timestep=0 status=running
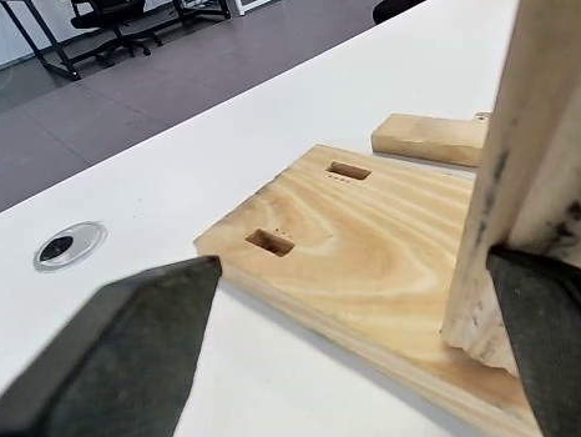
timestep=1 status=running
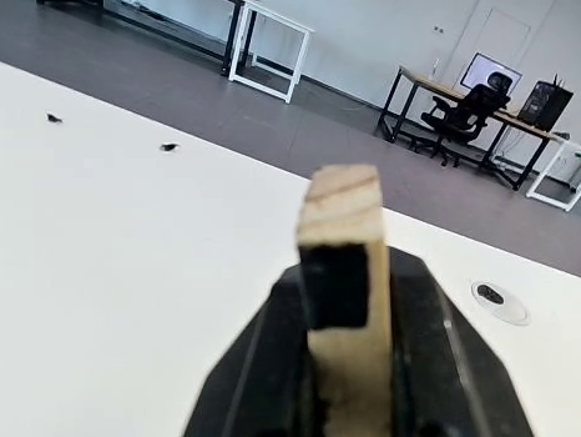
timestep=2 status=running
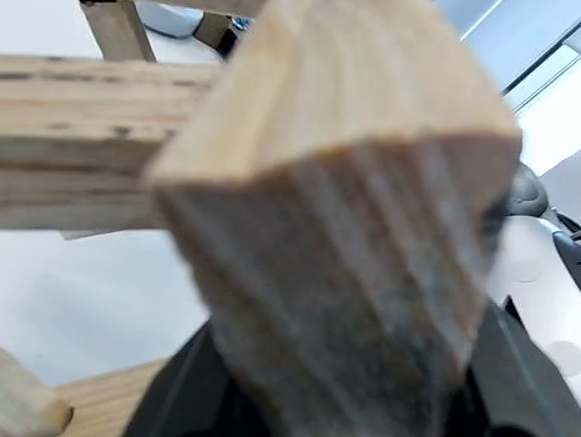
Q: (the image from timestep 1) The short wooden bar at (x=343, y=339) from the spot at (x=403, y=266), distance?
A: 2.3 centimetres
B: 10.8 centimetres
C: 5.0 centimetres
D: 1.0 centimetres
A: A
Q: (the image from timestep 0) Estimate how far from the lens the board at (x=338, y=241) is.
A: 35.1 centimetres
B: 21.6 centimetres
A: B
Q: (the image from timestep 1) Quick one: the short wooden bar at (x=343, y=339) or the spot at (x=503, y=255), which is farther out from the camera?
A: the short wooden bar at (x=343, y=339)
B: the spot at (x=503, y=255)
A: B
